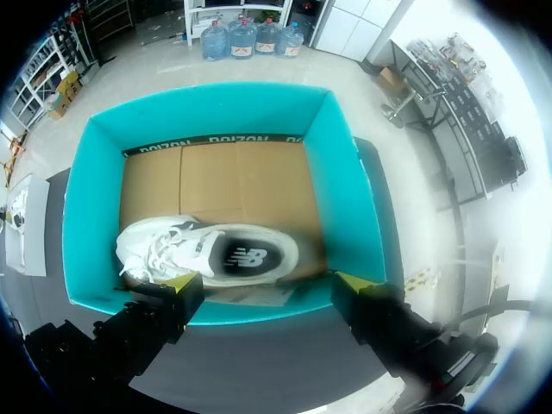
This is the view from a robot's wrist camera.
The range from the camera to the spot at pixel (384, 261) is 17.5 cm.
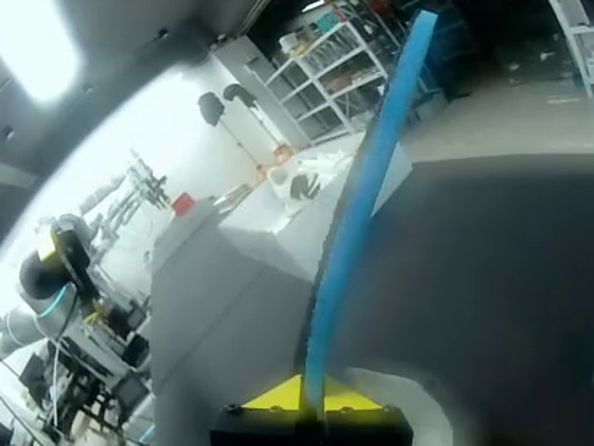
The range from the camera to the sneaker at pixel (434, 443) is 11.7 cm.
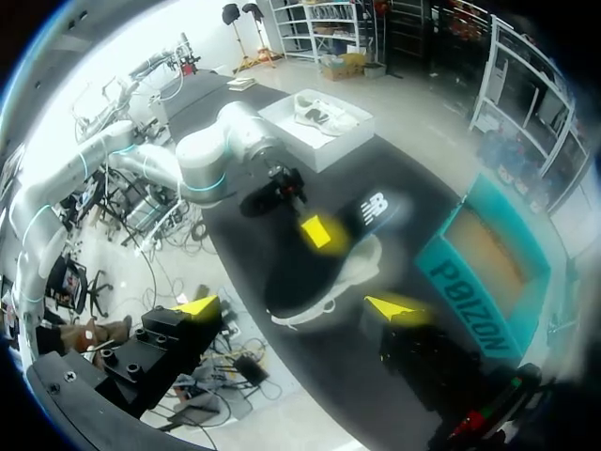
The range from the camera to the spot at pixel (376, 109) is 197.1 cm.
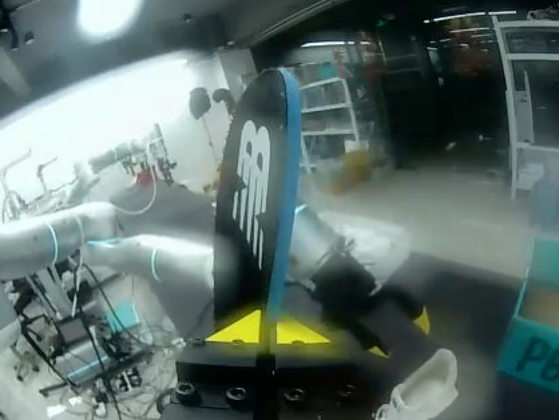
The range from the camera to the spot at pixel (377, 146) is 378.8 cm.
